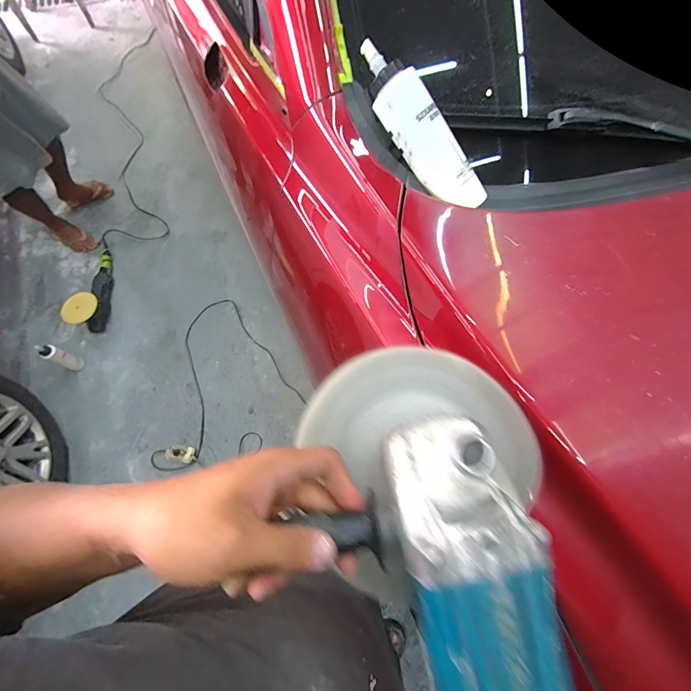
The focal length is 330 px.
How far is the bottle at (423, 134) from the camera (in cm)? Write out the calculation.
Edge pixels: (367, 38), (460, 206)
Physical size ≈ 22.0 cm
Apparent size = √((460 - 367)² + (206 - 38)²) = 192 px
Depth = focal length × physical size / apparent size = 330 × 22.0 / 192 = 37.8 cm
